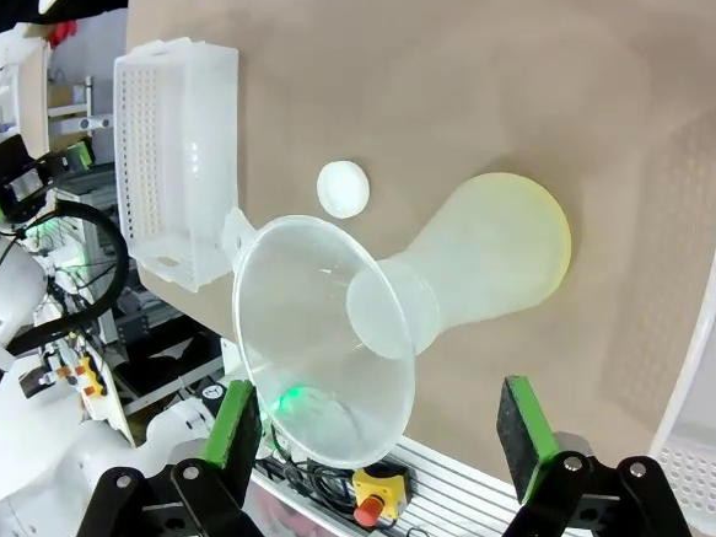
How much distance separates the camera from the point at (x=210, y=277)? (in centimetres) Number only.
51.1
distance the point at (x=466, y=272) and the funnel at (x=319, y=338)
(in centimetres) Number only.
7.8
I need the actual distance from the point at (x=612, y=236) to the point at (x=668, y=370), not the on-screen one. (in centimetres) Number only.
11.3
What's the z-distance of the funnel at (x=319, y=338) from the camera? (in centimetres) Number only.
21.0
